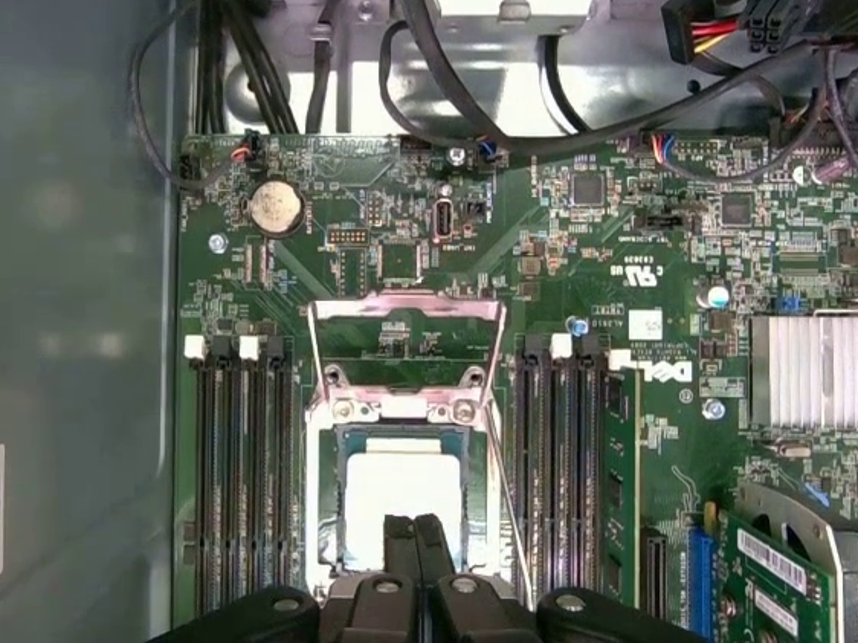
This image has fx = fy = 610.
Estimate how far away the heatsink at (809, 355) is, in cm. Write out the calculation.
Physical span: about 4.2 cm
Opposite edges: (809, 316), (809, 428)
Apparent span = 428 - 316 = 112 px
Distance = focal length * physical span / apparent span = 610 * 4.2 / 112 = 22.9 cm
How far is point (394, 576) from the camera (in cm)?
10.9
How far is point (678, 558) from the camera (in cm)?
23.2
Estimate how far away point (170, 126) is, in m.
0.24
